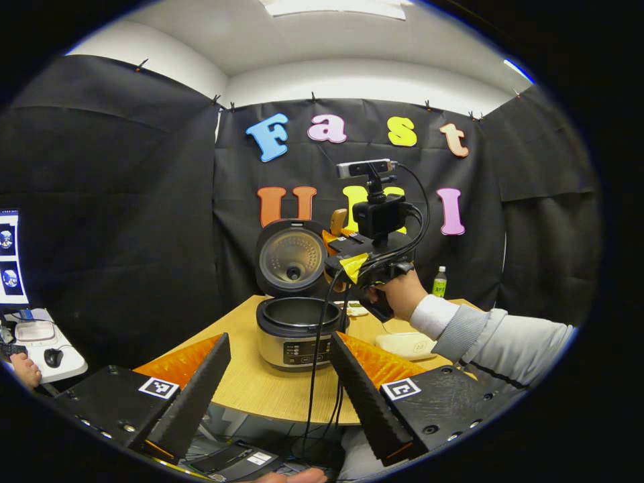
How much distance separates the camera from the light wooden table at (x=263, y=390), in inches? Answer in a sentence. Along the camera's viewing axis, the light wooden table at (x=263, y=390) is 13.7 in out.
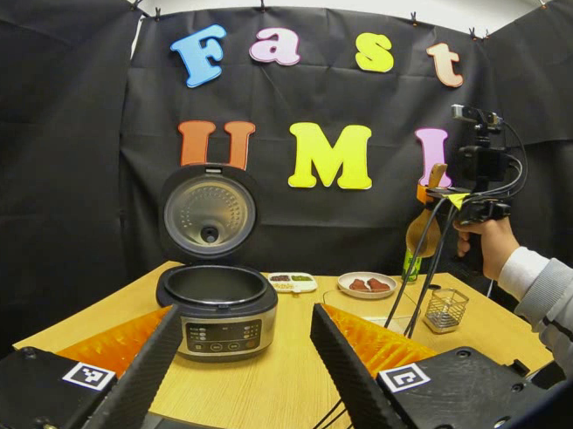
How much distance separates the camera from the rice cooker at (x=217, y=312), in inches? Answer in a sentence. Along the camera's viewing axis, the rice cooker at (x=217, y=312) is 16.6 in out.
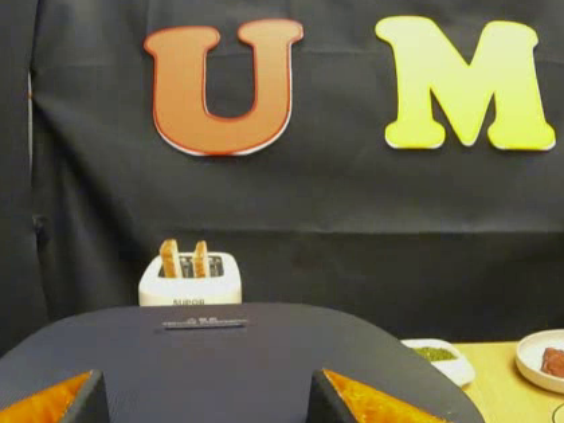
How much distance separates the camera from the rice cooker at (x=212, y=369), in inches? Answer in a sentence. Along the camera's viewing axis, the rice cooker at (x=212, y=369) is 7.5 in out.
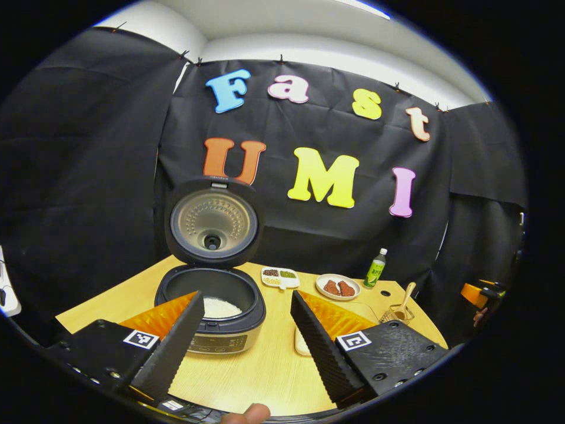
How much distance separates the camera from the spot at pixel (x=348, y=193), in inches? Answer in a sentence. Along the camera's viewing axis, the spot at pixel (x=348, y=193) is 37.4 in out.
